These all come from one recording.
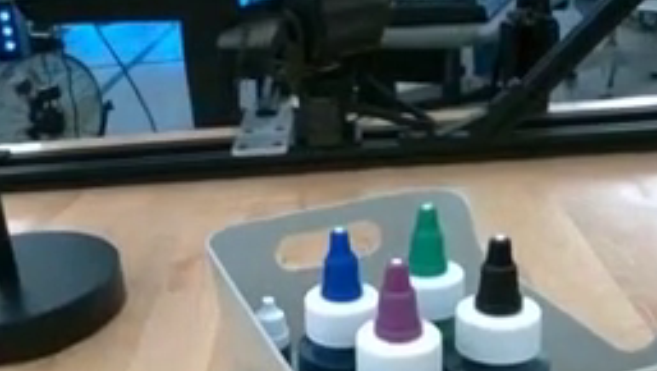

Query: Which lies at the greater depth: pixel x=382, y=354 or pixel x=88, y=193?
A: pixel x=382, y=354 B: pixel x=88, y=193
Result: B
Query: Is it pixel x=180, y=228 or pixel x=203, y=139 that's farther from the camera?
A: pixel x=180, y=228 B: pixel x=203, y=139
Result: B
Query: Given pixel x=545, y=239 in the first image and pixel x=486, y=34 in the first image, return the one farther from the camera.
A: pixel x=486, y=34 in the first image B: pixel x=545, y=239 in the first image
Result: A
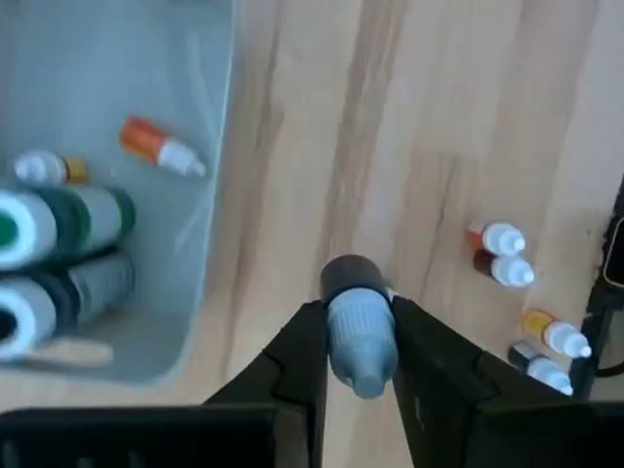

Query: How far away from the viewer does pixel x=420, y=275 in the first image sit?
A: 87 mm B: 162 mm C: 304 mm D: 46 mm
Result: C
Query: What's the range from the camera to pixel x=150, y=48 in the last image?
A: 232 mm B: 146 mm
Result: A
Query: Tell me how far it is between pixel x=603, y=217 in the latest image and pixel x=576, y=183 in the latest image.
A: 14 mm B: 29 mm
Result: B
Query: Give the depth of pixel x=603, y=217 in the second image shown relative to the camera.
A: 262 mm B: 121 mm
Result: A
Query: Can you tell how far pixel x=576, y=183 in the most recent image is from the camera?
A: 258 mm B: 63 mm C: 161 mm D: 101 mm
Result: A
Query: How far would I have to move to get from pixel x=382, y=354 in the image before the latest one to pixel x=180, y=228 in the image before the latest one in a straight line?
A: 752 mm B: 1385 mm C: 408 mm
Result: C
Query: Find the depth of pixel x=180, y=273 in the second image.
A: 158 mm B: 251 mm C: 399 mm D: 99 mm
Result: B
